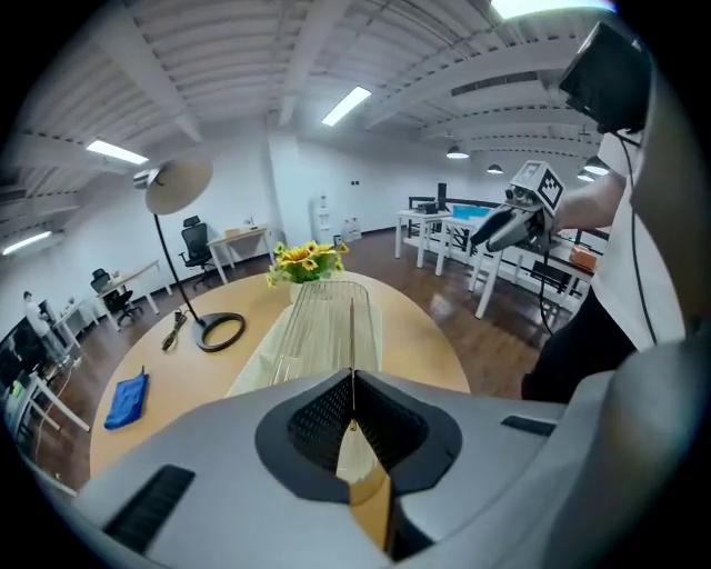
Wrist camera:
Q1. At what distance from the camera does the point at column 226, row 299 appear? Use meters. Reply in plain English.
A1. Relative to the camera, the point at column 226, row 299 sits at a depth of 0.518 meters.

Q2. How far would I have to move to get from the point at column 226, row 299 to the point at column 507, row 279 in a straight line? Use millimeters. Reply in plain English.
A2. A straight line from the point at column 226, row 299 to the point at column 507, row 279 would be 2956 millimeters long.

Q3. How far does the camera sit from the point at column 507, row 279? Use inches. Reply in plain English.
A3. From where the picture was taken, the point at column 507, row 279 is about 75.4 inches away.

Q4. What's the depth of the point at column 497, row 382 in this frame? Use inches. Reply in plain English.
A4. The estimated depth of the point at column 497, row 382 from the camera is 32.7 inches.

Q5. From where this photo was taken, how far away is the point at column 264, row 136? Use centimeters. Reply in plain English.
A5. Measured from the camera, the point at column 264, row 136 is 240.3 centimeters away.

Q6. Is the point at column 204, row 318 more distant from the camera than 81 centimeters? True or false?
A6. False

